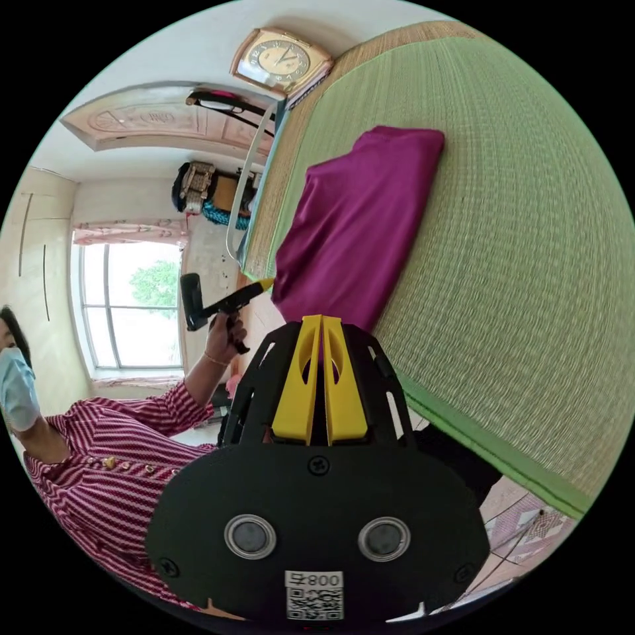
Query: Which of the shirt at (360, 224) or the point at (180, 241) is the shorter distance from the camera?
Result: the shirt at (360, 224)
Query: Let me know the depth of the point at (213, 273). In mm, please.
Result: 2639 mm
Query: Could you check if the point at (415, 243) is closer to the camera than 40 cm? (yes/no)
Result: yes
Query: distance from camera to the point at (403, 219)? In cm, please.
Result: 19.1 cm
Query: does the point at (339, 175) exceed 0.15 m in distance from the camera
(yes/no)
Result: yes
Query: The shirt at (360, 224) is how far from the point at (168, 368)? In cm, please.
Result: 426.0 cm
